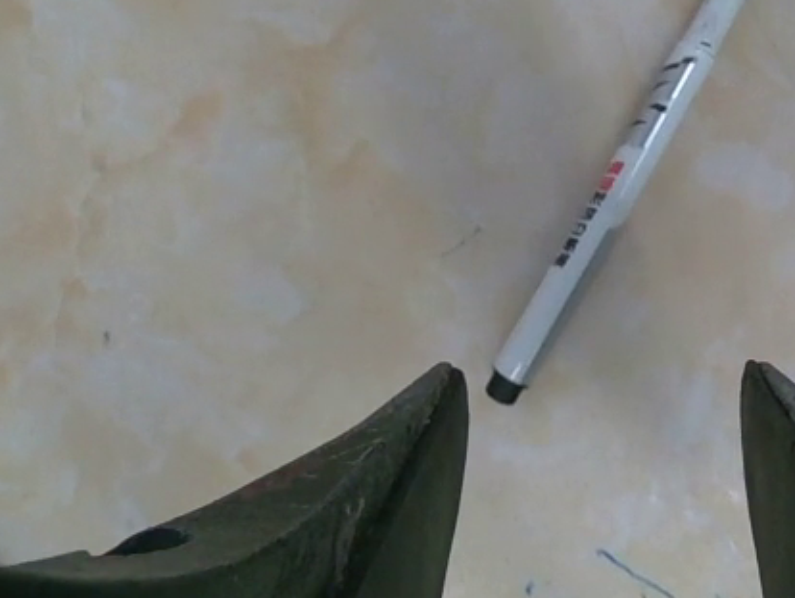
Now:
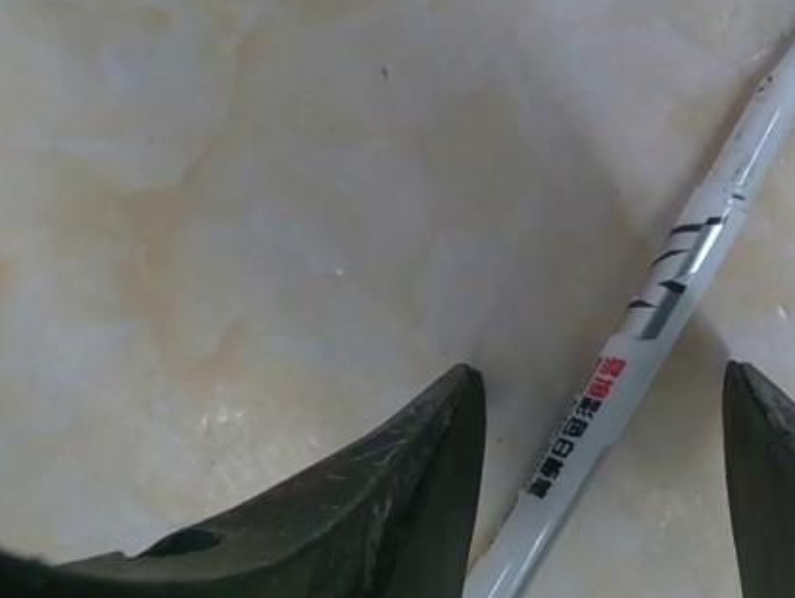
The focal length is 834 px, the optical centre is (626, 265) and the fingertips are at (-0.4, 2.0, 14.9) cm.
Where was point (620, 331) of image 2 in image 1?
[624, 143]
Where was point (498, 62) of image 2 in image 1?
out of view
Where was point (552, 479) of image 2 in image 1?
[570, 252]
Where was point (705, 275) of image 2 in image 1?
[683, 101]
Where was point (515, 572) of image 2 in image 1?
[543, 328]
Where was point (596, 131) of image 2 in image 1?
[609, 2]
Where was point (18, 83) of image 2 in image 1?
out of view
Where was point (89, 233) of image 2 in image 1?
[268, 76]
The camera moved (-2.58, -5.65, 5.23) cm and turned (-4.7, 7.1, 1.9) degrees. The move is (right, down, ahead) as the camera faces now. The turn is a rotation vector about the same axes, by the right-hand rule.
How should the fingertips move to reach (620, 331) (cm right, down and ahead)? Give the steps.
Match in image 1: (624, 143)
Lens distortion: small
Corrected for the turn = (624, 143) rotated by (4.7, -7.1, -1.9) degrees = (514, 73)
Shift in y = 73 - 331 = -258 px
Pixels from centre = 73 - 265 = -192 px
Depth = (focal length * move down - pixels from centre * move ahead) / shift = (834 * (-5.65) - (-192) * 5.23) / (-258) = (-4712.1 - (-1004.16)) / (-258) = -3707.94 / (-258) = 14.4 cm
Right of the camera = (x - centre x) * depth / focal length = (620 - 626) * 14.4 / 834 = -0.1 cm
Down from the camera = (y - centre y) * depth / focal length = (331 - 265) * 14.4 / 834 = 1.1 cm
From the fingertips = (right, down, depth) - fingertips = (-0.1, 1.1, 14.4) - (-0.4, 2.0, 14.9) = (0.3, -0.9, -0.5) cm
Is that point where the fingertips would close? yes
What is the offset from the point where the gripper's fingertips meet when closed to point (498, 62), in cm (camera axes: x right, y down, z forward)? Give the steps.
Match in image 1: out of view, so can't triangulate
Depth by eye ~ 14.0 cm
Right of the camera = (x - centre x) * depth / focal length = (498 - 626) * 14.0 / 834 = -2.1 cm
Down from the camera = (y - centre y) * depth / focal length = (62 - 265) * 14.0 / 834 = -3.4 cm
From the fingertips = (right, down, depth) - fingertips = (-2.1, -3.4, 14.0) - (-0.4, 2.0, 14.9) = (-1.7, -5.4, -0.9) cm
Is that point where the fingertips would close? no
